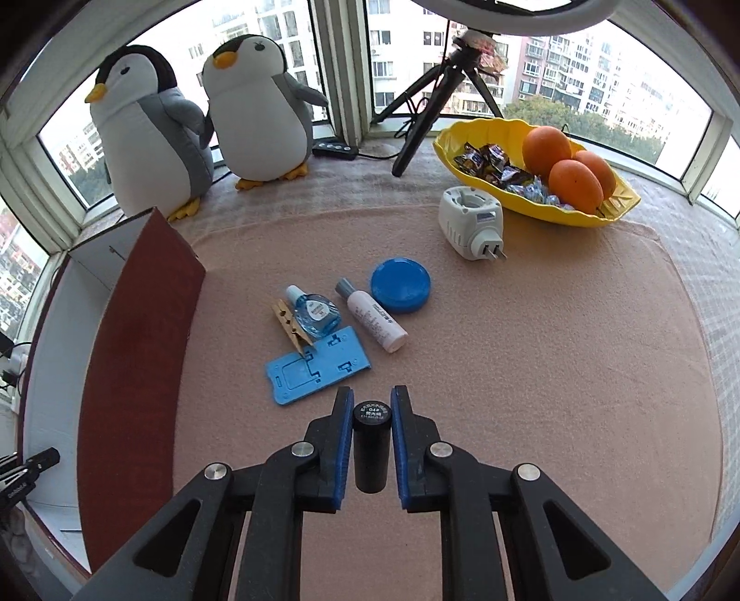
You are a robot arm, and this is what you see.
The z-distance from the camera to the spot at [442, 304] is 24 cm.
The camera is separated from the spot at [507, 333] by 22 cm.
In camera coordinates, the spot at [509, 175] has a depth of 28 cm.
